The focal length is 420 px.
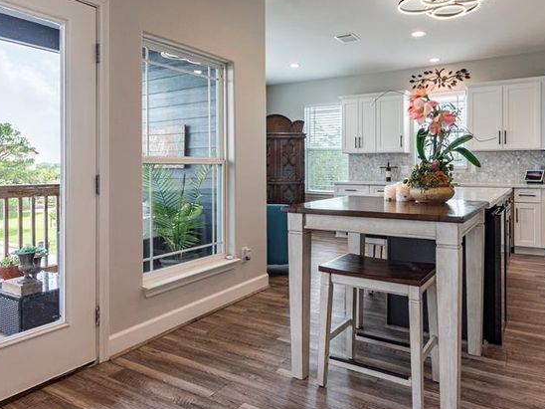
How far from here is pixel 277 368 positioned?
2.38 metres

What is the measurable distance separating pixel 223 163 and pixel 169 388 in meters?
1.79

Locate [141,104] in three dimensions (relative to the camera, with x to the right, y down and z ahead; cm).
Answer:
(-84, -65, 271)

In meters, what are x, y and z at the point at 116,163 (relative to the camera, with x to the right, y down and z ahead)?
(-0.93, -0.25, 2.56)

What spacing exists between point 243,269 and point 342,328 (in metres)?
1.45

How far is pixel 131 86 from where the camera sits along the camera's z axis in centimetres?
262

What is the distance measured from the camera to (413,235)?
188cm

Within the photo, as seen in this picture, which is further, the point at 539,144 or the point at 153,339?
the point at 539,144

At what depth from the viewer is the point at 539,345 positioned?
103 inches

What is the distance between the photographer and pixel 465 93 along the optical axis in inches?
237

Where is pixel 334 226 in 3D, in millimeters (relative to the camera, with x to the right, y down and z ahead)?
(317, 105, 2108)

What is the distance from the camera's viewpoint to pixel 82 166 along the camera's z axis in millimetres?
2354

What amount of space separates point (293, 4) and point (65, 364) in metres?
3.56

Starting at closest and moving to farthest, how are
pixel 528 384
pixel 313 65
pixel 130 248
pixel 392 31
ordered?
pixel 528 384
pixel 130 248
pixel 392 31
pixel 313 65

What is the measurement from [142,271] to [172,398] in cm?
93

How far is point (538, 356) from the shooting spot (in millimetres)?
2468

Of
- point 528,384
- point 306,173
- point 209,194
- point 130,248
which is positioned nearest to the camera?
point 528,384

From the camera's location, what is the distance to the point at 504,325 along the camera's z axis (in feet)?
9.54

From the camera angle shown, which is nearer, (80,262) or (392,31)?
(80,262)

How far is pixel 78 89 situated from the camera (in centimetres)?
230

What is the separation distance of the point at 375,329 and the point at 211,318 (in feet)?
3.89

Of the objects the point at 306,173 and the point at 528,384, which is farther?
the point at 306,173

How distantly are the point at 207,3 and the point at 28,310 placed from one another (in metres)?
2.39
